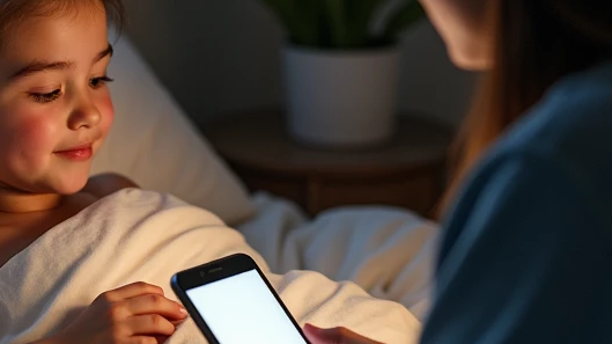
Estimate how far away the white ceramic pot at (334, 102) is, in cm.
233.8
